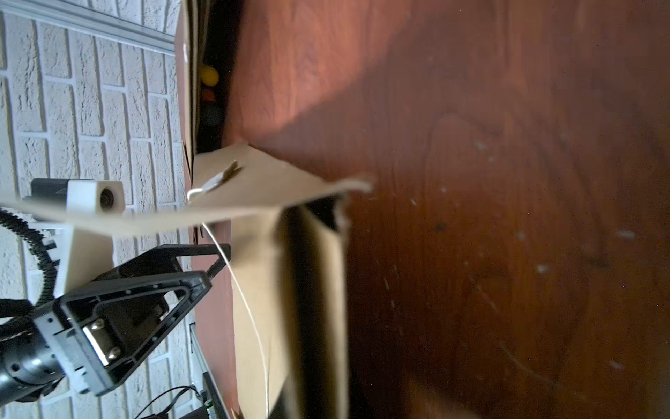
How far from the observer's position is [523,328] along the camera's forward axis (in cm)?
6.5

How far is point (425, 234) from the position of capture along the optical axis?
0.086 m

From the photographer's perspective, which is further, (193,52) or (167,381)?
(167,381)

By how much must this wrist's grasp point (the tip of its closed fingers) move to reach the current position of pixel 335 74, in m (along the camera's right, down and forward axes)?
(0.005, -0.111, 0.021)

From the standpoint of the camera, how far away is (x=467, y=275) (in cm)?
7.6

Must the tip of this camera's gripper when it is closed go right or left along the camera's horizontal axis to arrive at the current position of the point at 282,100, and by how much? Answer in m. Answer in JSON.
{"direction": "left", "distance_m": 0.028}

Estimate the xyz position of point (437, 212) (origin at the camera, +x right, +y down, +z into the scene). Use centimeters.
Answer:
(4.0, 0.2, 8.2)

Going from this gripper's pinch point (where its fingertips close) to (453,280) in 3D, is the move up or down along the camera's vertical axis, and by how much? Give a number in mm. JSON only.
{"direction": "up", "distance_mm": 27}

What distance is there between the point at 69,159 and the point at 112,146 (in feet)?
0.263

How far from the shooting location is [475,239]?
0.240 ft

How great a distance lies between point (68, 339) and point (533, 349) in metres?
0.256

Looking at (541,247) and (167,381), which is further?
(167,381)

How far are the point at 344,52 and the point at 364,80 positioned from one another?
0.020 m

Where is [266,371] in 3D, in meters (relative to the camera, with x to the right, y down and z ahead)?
(-0.051, 0.139, 0.211)

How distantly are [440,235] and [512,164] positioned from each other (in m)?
0.029

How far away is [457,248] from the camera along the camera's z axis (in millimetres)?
78

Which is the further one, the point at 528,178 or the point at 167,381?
the point at 167,381

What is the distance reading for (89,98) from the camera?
0.545 meters

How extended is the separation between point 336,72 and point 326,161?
0.041 m

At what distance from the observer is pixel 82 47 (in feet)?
1.781

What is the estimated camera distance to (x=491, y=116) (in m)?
0.067

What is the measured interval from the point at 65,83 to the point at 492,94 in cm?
80.6

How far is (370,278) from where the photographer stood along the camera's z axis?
0.357 ft

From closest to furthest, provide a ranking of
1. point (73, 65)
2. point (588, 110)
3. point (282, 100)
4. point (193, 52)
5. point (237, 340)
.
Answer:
1. point (588, 110)
2. point (282, 100)
3. point (193, 52)
4. point (237, 340)
5. point (73, 65)

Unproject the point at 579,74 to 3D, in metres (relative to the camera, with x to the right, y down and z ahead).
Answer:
(0.059, -0.028, 0.053)

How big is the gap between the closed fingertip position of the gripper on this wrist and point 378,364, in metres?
0.034

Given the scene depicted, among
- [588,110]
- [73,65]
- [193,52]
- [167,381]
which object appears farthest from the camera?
[167,381]
